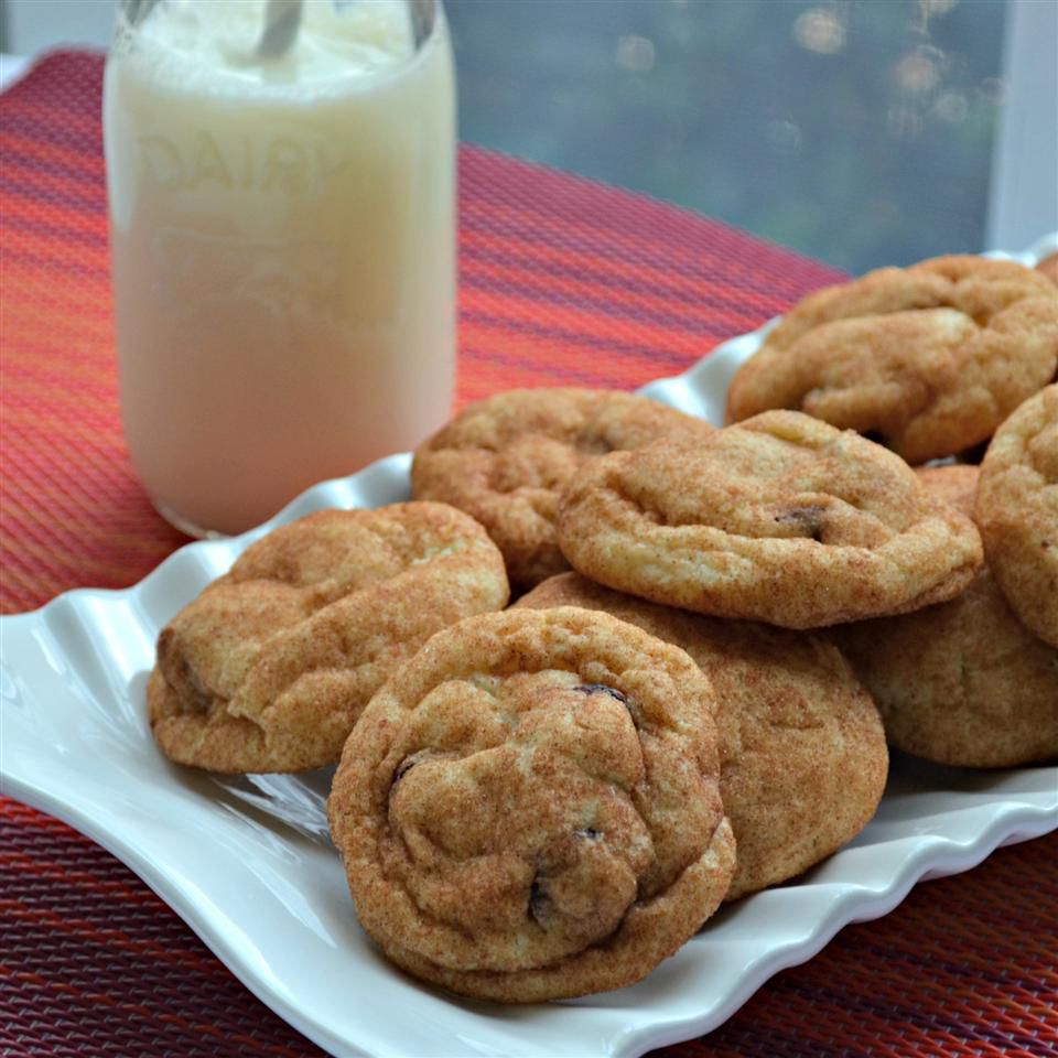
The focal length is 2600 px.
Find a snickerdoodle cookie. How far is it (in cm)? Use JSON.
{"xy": [769, 527], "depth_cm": 45.7}
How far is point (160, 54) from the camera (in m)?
0.551
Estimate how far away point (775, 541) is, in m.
0.450
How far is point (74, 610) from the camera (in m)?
0.501
